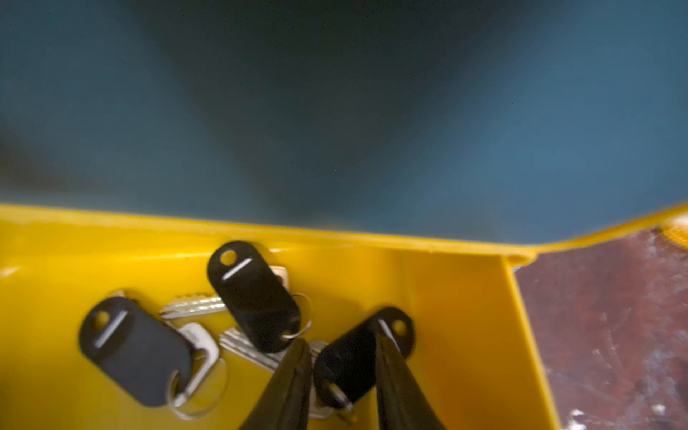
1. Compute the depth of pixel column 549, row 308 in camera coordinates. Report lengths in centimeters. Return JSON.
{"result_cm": 13.1}
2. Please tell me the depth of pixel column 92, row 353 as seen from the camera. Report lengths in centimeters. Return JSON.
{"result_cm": 9.1}
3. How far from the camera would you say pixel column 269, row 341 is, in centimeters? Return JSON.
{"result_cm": 10.0}
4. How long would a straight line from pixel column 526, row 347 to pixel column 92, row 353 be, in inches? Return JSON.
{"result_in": 5.9}
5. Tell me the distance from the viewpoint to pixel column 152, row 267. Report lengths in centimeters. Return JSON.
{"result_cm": 10.8}
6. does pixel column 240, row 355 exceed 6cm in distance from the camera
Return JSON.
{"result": true}
